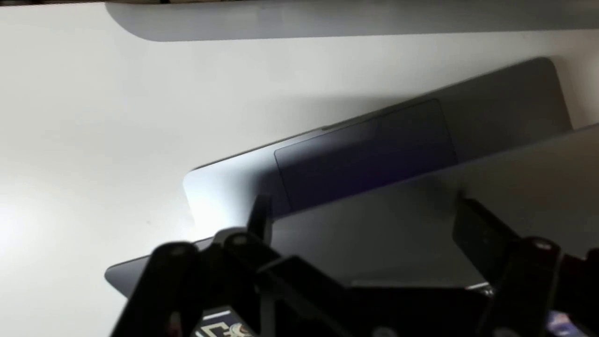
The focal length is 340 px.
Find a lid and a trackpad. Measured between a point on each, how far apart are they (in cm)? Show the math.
Lid: at (374, 243), depth ≈ 17.6 cm
Trackpad: at (369, 154), depth ≈ 28.0 cm
Gap across the image ≈ 5.3 cm
Depth gap = 28.0 - 17.6 = 10.4 cm
Total distance = sqrt(gap across the image^2 + depth gap^2) = sqrt(5.3^2 + 10.4^2) = 11.7 cm
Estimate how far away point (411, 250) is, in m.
0.175
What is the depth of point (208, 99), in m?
0.295
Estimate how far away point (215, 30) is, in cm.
29.1
